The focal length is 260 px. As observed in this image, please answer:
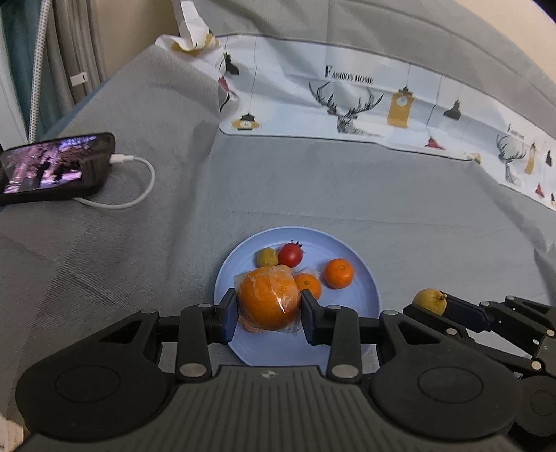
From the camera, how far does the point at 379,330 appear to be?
0.091 metres

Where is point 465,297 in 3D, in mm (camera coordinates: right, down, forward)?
(326, 109, 333)

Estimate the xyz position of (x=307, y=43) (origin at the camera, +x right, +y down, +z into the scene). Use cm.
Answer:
(8.2, -42.1, 46.2)

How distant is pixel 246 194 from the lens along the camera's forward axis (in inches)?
16.01

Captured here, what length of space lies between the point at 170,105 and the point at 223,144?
0.173m

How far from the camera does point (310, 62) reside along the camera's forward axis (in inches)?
19.34

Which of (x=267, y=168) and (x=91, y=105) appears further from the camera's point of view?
(x=267, y=168)

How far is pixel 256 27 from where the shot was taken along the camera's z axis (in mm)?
436

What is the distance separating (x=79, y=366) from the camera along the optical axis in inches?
1.97

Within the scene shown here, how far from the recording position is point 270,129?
527 mm

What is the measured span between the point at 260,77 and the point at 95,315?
557mm

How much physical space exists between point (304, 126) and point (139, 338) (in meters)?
0.560

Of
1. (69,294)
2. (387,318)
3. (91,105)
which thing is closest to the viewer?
(387,318)

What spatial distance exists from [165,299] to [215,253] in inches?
3.72

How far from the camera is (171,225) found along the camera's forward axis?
0.288m

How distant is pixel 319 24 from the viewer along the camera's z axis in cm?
43.0

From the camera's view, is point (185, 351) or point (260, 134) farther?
point (260, 134)

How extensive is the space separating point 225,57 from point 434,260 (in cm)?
57.2

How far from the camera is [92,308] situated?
6.44 inches

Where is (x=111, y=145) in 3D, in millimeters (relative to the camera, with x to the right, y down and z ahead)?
(-150, -82, 201)

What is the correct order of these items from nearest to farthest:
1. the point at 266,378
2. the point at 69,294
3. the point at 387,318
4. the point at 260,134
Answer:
the point at 266,378
the point at 387,318
the point at 69,294
the point at 260,134

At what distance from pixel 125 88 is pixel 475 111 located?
0.825 m

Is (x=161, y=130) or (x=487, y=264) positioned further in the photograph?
(x=487, y=264)
